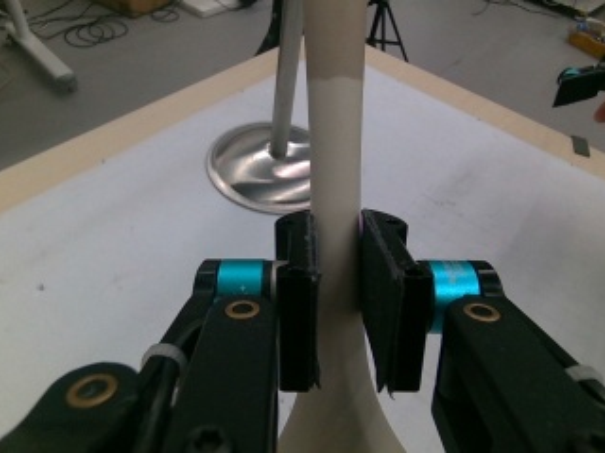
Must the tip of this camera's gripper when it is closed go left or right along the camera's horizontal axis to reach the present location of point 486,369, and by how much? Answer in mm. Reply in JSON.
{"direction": "right", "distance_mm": 17}

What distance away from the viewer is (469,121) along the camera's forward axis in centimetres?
55.7

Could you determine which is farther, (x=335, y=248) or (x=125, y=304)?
(x=125, y=304)

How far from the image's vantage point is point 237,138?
45.6cm

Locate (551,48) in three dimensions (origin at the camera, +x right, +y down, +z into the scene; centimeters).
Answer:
(150.7, -108.4, 248.9)

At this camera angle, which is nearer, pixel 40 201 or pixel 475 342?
pixel 475 342

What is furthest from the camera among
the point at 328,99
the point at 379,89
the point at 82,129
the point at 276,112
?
the point at 82,129

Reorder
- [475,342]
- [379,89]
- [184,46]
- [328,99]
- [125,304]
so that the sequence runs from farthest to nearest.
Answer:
[184,46] > [379,89] > [125,304] > [328,99] > [475,342]

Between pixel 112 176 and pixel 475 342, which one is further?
pixel 112 176

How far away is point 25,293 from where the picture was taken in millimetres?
308

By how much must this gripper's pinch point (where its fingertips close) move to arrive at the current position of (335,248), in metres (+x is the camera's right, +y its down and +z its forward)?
(0.000, -0.002, -0.015)

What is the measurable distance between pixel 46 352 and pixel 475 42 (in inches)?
105.05

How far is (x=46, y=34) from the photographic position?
1.784 m

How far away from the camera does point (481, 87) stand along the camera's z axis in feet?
6.646

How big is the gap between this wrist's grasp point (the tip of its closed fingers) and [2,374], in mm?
274

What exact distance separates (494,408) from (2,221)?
1.347 ft

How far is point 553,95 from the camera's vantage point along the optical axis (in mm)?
2075

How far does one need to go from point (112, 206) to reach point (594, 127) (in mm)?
2206

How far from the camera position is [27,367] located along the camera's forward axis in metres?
0.274

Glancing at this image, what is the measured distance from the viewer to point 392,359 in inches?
3.02

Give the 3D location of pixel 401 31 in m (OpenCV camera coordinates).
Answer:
(0.567, -1.120, 2.345)

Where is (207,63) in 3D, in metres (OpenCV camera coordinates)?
(-0.423, -0.725, 1.809)

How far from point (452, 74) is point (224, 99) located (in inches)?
74.05

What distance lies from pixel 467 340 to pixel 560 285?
0.391 m

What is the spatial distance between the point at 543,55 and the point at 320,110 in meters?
2.849

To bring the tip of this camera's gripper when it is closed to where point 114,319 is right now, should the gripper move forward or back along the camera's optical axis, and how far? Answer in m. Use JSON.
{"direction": "forward", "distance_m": 0.190}

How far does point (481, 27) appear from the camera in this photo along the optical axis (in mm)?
2550
